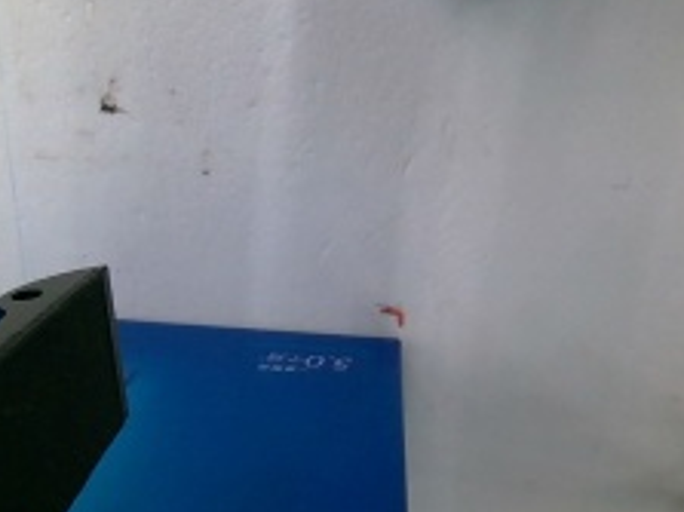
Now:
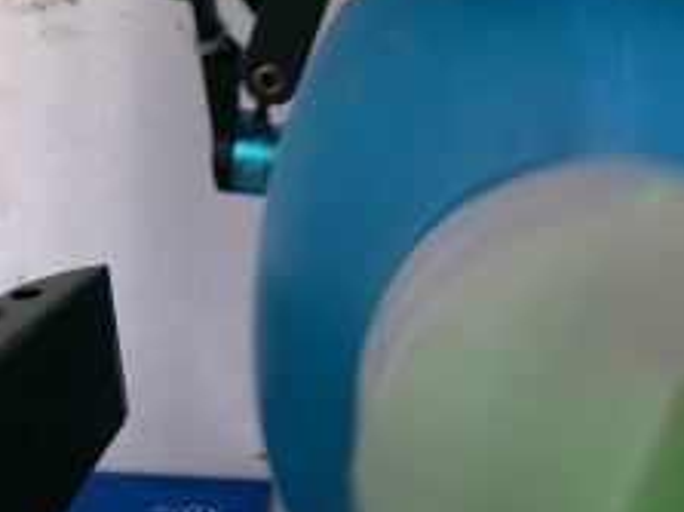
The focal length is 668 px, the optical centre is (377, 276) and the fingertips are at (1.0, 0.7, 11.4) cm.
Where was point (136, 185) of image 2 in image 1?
out of view
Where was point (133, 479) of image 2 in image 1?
[237, 332]
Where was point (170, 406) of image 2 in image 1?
[282, 246]
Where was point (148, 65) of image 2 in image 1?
out of view
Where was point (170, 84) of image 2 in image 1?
out of view
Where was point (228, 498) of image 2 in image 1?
[355, 351]
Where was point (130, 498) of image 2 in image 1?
[237, 347]
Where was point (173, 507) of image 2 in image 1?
[291, 356]
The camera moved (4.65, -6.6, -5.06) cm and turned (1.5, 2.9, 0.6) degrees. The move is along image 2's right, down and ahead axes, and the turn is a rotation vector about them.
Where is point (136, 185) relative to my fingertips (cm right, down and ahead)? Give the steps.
Match in image 1: out of view, so can't triangulate
Estimated depth: about 28.6 cm
Right of the camera = (x - centre x) * depth / focal length = (136 - 377) * 28.6 / 668 = -10.3 cm
Down from the camera = (y - centre y) * depth / focal length = (185 - 276) * 28.6 / 668 = -3.9 cm
Offset = (right, down, depth) - fingertips = (-10.3, -3.9, 28.6) - (1.0, 0.7, 11.4) = (-11.3, -4.6, 17.2) cm
Between the fingers? no
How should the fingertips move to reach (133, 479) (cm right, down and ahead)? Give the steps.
Match in image 1: (237, 332)
Lens distortion: small
Without the rotation = (237, 332) rotated by (-1.5, -2.9, -0.6) degrees = (202, 352)
Disparity in y = 352 - 479 = -127 px
Pixels from centre = 352 - 276 = 76 px
Depth = (focal length * move down - pixels from centre * move ahead) / disparity = (668 * (-6.6) - 76 * (-5.06)) / (-127) = (-4408.8 - (-384.56)) / (-127) = -4024.24 / (-127) = 31.7 cm
Right of the camera = (x - centre x) * depth / focal length = (133 - 377) * 31.7 / 668 = -11.6 cm
Down from the camera = (y - centre y) * depth / focal length = (479 - 276) * 31.7 / 668 = 9.6 cm
Offset = (right, down, depth) - fingertips = (-11.6, 9.6, 31.7) - (1.0, 0.7, 11.4) = (-12.6, 8.9, 20.3) cm
Between the fingers? no
